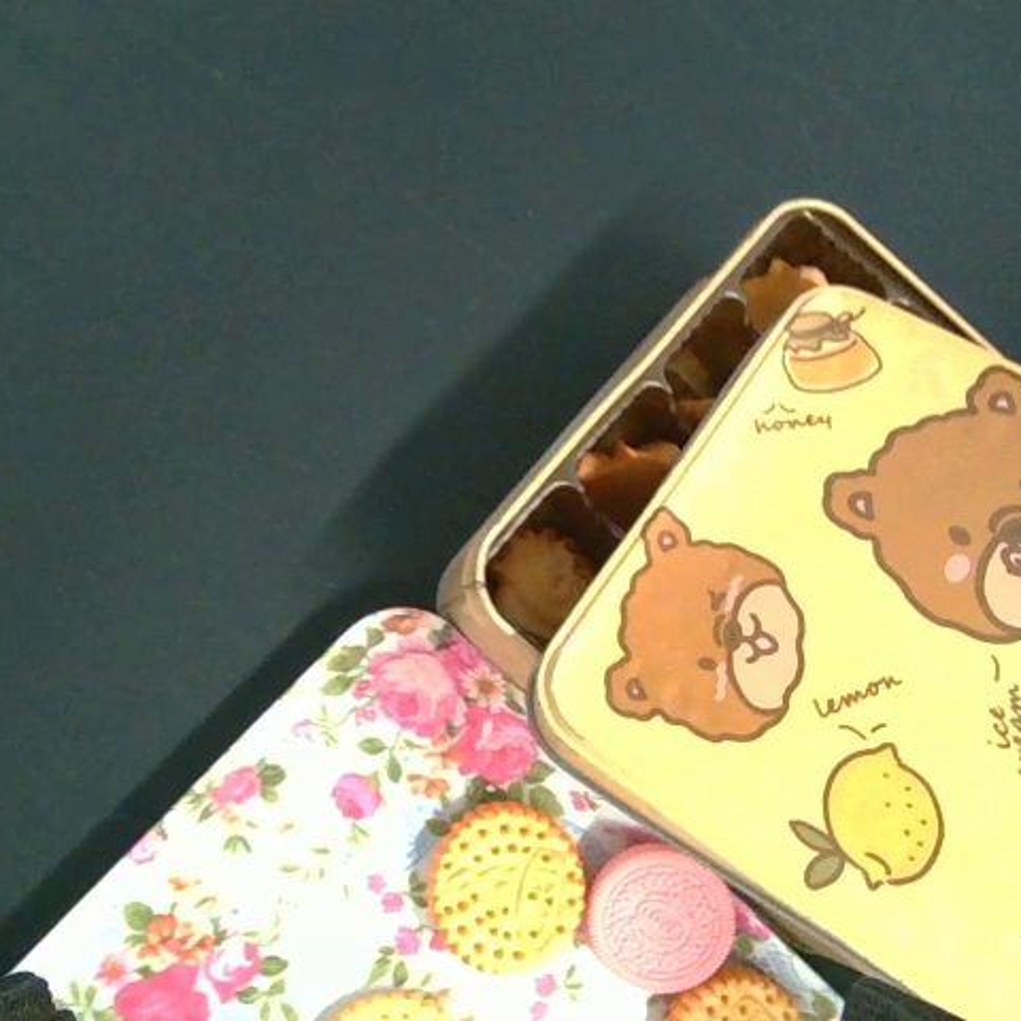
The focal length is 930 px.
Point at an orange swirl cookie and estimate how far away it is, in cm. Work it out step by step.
Pixel: (505, 888)
Opposite edges: (430, 888), (583, 888)
Span in the image = 583 - 430 = 153 px
Physical span ≈ 4.6 cm
Depth = focal length × physical span / span in the image = 930 × 4.6 / 153 = 28.0 cm
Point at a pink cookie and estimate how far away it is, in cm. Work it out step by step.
Pixel: (662, 902)
Opposite edges: (592, 885), (729, 954)
Span in the image = √((729 - 592)² + (954 - 885)²) = 153 px
Physical span ≈ 4.6 cm
Depth = focal length × physical span / span in the image = 930 × 4.6 / 153 = 28.0 cm
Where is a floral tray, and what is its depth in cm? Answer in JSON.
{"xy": [256, 915], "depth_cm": 26.8}
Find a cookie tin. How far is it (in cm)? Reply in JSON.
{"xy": [939, 615], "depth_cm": 24.3}
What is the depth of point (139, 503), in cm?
29.1
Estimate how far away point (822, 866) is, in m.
0.213
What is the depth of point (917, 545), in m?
0.252
